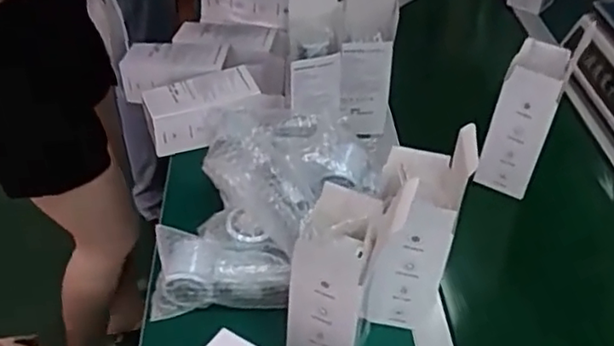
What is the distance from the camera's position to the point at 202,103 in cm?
88.8

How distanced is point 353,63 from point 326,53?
4.0 centimetres

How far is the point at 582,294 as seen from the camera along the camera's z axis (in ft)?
3.326

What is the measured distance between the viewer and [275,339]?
70.9 cm

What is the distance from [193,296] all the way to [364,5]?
0.433 metres

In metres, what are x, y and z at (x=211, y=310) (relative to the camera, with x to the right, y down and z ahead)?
(-0.107, 0.155, 0.713)

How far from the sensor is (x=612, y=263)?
3.239ft

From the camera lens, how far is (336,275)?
57.1 cm

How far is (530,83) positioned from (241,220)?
38.2cm

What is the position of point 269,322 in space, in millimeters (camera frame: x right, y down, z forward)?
(-42, 169, 715)

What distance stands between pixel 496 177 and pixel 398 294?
279 mm

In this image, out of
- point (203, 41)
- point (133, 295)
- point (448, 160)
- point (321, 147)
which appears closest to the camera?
point (448, 160)

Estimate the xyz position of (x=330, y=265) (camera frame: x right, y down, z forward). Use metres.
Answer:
(0.022, 0.083, 0.572)

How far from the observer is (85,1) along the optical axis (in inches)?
36.51

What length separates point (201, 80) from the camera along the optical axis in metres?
0.939

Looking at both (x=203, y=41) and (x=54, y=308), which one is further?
(x=54, y=308)

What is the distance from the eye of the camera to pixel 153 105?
2.927 ft

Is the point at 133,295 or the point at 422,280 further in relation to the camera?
the point at 133,295

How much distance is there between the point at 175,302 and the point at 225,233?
0.094m

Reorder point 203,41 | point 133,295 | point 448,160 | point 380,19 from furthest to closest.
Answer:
point 133,295, point 203,41, point 380,19, point 448,160

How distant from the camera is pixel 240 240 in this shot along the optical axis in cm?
72.1

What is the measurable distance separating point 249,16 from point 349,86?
0.263 m

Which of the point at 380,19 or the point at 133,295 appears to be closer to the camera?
the point at 380,19
